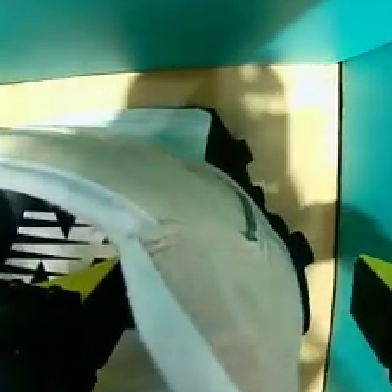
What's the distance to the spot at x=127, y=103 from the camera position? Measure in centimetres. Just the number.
14.9

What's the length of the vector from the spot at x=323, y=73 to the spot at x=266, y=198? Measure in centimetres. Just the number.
6.2

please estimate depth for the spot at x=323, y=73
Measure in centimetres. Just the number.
15.0

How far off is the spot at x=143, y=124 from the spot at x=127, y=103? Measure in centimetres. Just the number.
1.2

